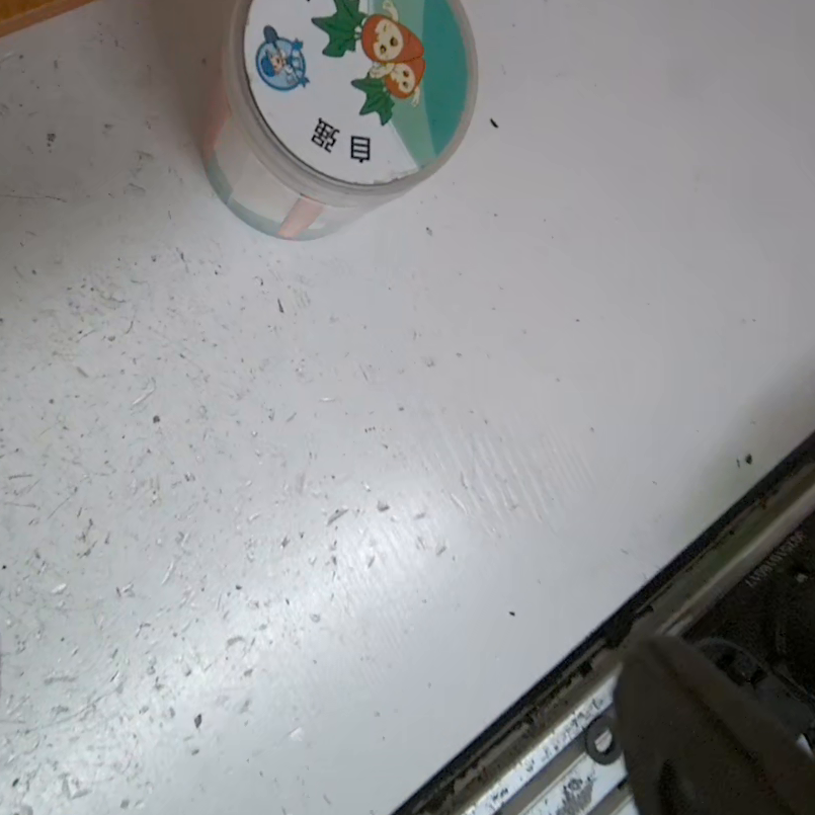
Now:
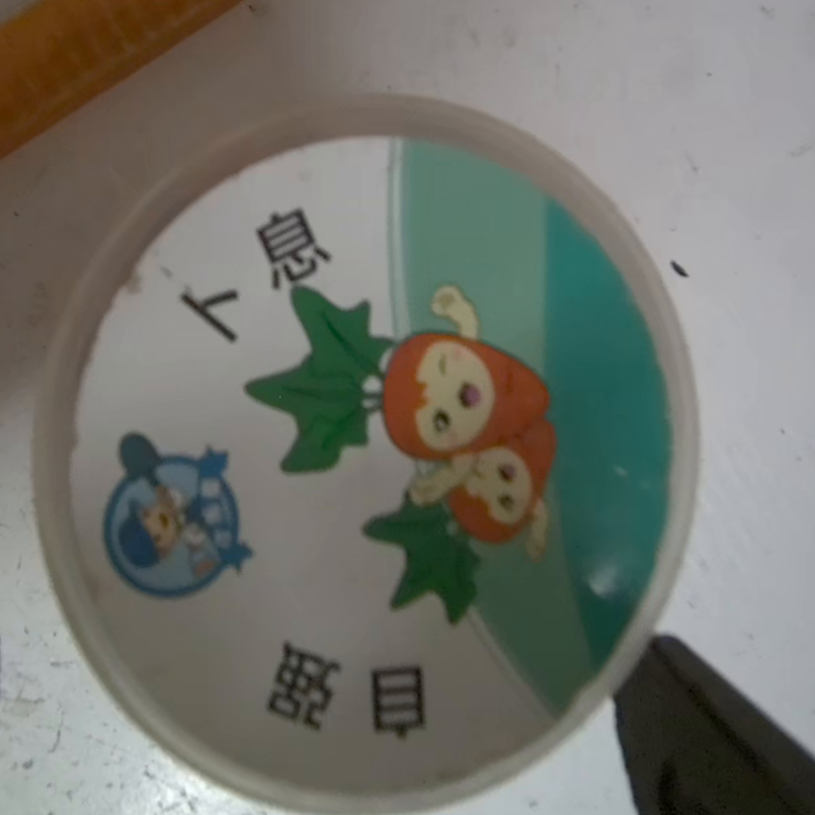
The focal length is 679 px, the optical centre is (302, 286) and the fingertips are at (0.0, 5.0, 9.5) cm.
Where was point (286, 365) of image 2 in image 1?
[327, 15]
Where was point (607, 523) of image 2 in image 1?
[443, 110]
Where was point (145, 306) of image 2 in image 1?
out of view
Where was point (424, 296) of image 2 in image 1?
[380, 1]
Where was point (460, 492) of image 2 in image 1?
[388, 77]
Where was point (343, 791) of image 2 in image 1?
[338, 179]
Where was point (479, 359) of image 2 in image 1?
[398, 29]
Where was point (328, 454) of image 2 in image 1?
[340, 51]
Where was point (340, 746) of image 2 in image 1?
[338, 161]
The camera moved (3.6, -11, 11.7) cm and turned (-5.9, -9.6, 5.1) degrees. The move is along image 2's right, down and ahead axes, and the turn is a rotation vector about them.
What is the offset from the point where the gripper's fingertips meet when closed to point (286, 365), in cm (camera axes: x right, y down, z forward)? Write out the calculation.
Same point in image 1: (327, 15)
Lens distortion: small, but non-square pixels can throw off triangulation
Depth ≈ 8.0 cm
Right of the camera = (x - centre x) × depth / focal length = (286 - 302) × 8.0 / 679 = -0.2 cm
Down from the camera = (y - centre y) × depth / focal length = (365 - 286) × 8.0 / 679 = 0.9 cm
From the fingertips = (right, down, depth) - fingertips = (-0.2, 0.9, 8.0) - (0.0, 5.0, 9.5) = (-0.2, -4.1, -1.5) cm
Between the fingers? no
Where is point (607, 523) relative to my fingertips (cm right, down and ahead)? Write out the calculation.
Same point in image 1: (443, 110)
Lens distortion: small, but non-square pixels can throw off triangulation
Depth ≈ 8.4 cm
Right of the camera ≈ 3.8 cm
Down from the camera ≈ 2.7 cm
From the fingertips = (right, down, depth) - fingertips = (3.8, 2.7, 8.4) - (0.0, 5.0, 9.5) = (3.8, -2.3, -1.1) cm
Between the fingers? no
